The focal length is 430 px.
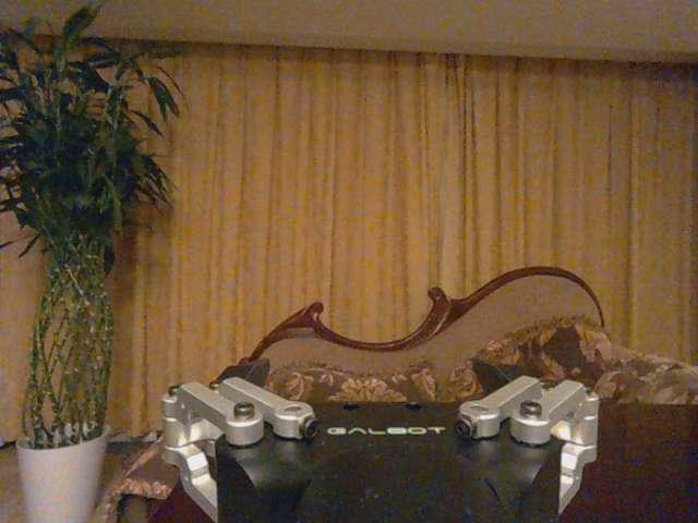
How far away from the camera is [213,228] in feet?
8.145

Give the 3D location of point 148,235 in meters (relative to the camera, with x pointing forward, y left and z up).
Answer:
(2.448, 1.156, 0.175)

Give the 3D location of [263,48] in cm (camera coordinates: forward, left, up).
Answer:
(250.0, 51.2, 127.8)

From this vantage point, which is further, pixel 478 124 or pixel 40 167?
pixel 478 124

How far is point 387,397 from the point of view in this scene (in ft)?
5.577

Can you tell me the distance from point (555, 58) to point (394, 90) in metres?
1.001

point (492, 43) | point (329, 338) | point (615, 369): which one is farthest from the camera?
point (492, 43)

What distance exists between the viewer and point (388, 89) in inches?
99.93

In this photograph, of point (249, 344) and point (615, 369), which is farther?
point (249, 344)

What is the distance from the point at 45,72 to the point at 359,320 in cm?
189.0

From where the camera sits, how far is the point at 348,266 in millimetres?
2523

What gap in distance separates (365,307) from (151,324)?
48.77 inches

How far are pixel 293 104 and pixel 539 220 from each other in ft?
5.317

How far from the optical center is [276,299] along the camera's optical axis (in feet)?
8.234

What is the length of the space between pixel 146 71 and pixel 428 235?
6.163 ft

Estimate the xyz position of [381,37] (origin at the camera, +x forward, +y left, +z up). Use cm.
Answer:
(233.9, -16.6, 125.4)

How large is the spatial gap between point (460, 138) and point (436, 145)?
154 mm

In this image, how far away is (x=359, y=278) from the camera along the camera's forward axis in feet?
8.294

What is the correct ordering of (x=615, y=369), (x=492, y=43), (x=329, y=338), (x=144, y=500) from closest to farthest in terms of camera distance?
(x=144, y=500) → (x=615, y=369) → (x=329, y=338) → (x=492, y=43)

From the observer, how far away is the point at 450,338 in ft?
6.499

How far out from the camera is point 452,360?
6.217 feet

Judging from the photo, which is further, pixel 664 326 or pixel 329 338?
pixel 664 326

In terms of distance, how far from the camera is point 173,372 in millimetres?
2451
